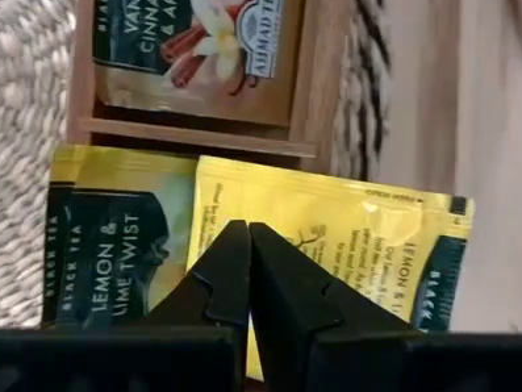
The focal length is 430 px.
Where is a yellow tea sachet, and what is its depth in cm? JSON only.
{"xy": [380, 233], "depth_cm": 11.1}
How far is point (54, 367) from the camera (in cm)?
3.5
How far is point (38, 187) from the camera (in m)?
0.179
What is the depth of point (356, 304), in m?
0.065
